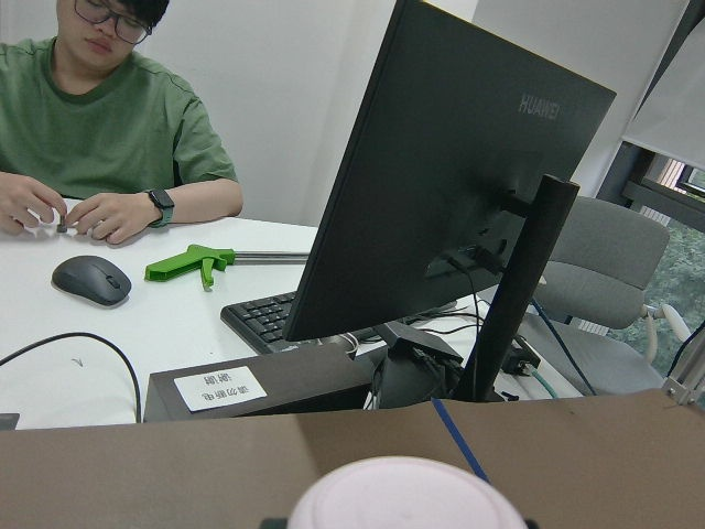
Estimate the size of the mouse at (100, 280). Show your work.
Actual size ≈ 9.8 cm
Edges: (59, 265), (129, 291)
Size in pixels = √((129 - 59)² + (291 - 265)²) = 75 px
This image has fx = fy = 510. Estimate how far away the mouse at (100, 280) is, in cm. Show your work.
Distance from the camera = focal length · actual size / size in pixels = 510 · 9.8 / 75 = 66.6 cm
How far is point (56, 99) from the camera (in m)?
0.983
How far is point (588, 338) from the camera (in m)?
1.772
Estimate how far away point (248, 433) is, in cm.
41.5
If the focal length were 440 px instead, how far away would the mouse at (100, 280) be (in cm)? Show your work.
Distance from the camera = focal length · actual size / size in pixels = 440 · 9.8 / 75 = 57.5 cm
